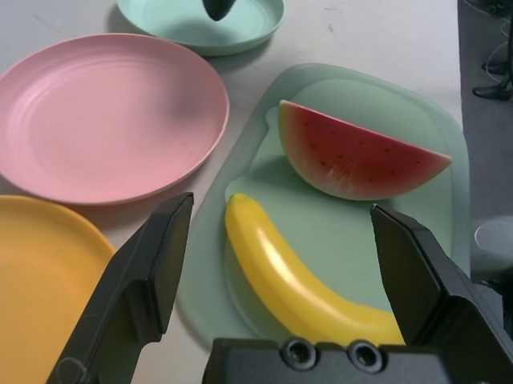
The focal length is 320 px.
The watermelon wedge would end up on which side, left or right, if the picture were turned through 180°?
Left
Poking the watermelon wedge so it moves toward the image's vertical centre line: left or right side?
Right
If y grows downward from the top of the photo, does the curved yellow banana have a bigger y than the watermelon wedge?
Yes
